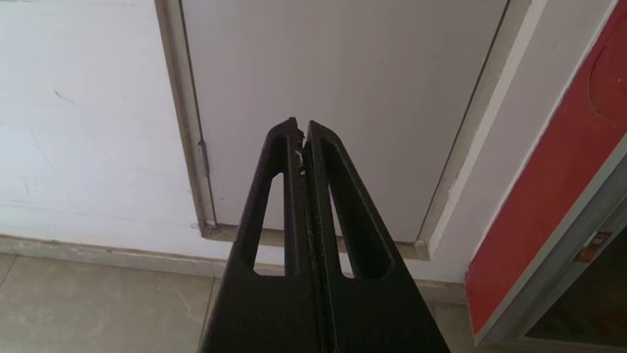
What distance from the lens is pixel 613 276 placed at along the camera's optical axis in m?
0.810

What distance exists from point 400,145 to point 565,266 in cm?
32.7

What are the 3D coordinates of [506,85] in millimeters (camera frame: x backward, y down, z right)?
(-758, -144, 297)

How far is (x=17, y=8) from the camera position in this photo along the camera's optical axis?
679 millimetres

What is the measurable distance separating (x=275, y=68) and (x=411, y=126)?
0.272 meters

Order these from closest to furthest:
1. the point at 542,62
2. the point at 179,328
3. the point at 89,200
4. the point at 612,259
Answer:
the point at 542,62 < the point at 612,259 < the point at 89,200 < the point at 179,328

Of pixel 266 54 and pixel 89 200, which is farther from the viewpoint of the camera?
pixel 89 200

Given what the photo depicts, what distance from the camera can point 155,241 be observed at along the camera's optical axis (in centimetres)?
114.4

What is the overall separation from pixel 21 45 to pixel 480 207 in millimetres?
901

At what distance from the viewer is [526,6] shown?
0.684 m

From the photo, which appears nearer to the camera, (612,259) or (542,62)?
(542,62)

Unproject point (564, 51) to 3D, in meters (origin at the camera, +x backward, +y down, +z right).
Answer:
(-0.703, -0.181, 0.356)

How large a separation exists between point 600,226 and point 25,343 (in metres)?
1.209

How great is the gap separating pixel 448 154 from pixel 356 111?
0.205 m

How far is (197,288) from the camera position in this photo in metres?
1.205

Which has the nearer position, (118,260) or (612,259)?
(612,259)

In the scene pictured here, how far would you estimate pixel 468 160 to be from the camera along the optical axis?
0.894 metres

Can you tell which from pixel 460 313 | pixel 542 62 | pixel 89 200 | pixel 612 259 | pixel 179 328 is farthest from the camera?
pixel 460 313

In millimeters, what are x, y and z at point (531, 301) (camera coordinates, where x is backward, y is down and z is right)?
(-877, 218, 379)

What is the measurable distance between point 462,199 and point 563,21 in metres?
0.385

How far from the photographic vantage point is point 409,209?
104.0 cm

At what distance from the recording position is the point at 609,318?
92.2cm

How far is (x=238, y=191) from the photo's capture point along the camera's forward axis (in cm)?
102.7
